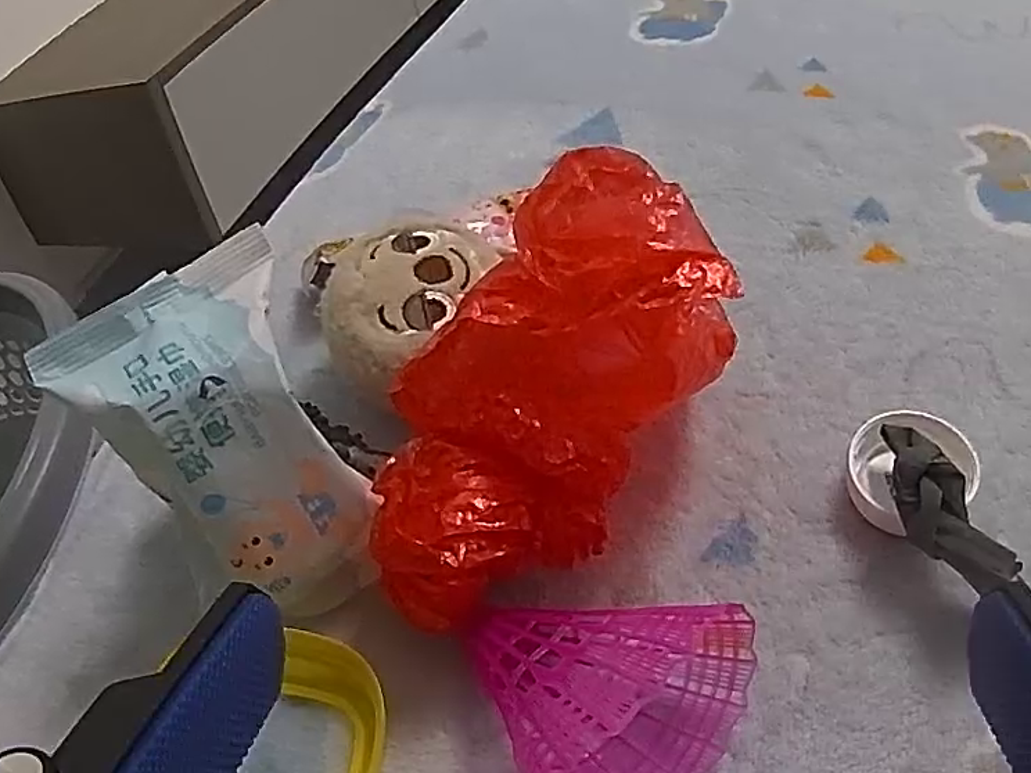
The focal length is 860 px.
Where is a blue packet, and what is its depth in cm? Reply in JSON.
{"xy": [179, 378], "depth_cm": 18.8}
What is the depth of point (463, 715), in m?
0.210
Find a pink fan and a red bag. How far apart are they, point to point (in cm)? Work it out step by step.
Pink fan: at (618, 704), depth ≈ 16.7 cm
Red bag: at (603, 323), depth ≈ 19.7 cm
Difference in the image plane ≈ 8.0 cm
Depth difference = 19.7 - 16.7 = 3.0 cm
Total distance = √(difference in the image plane² + depth difference²) = √(8.0² + 3.0²) = 8.5 cm
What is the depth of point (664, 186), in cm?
21.1
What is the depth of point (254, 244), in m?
0.217
